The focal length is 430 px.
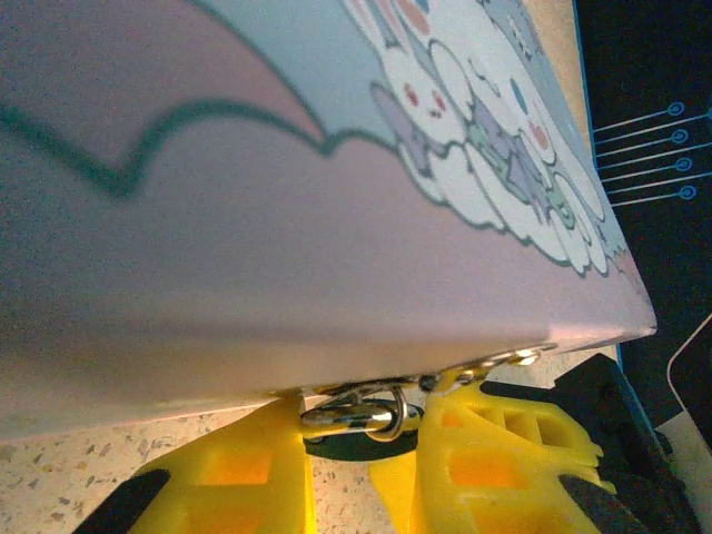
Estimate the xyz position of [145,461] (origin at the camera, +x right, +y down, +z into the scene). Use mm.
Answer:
(-55, 51, 112)

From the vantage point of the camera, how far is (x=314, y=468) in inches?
6.03

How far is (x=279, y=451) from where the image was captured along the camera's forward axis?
69 mm

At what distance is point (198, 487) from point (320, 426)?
2.4 centimetres

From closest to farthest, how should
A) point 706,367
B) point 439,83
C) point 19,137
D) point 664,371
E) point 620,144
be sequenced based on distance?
1. point 19,137
2. point 439,83
3. point 706,367
4. point 664,371
5. point 620,144

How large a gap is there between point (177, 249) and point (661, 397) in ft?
2.28

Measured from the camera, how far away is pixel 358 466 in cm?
17.0

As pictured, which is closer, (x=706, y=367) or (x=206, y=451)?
(x=206, y=451)

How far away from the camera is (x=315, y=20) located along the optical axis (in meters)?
0.05

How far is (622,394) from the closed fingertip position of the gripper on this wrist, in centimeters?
11.2

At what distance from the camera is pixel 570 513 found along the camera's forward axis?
0.184 feet

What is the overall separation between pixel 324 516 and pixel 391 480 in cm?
4.8

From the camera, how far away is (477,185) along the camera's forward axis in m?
0.06

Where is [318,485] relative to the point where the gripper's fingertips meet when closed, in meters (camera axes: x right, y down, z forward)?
(-0.015, 0.044, 0.061)

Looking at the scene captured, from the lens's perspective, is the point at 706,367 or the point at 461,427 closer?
the point at 461,427

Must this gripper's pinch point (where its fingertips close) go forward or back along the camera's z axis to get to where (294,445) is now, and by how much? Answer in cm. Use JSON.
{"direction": "back", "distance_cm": 2.0}

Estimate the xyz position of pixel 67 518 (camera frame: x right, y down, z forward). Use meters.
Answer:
(-0.066, 0.058, 0.098)

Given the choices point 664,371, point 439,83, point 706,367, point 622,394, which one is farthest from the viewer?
point 664,371

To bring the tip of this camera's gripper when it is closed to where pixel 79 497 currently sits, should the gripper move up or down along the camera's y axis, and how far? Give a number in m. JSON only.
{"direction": "down", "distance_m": 0.020}

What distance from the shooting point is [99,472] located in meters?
0.10

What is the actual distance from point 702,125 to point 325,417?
66.6 cm

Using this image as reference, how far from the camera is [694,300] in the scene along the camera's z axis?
540mm

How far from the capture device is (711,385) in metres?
0.12

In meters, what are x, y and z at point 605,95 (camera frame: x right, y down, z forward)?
(0.354, -0.243, 0.607)

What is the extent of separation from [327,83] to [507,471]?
0.07 m

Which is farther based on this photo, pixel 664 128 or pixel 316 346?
pixel 664 128
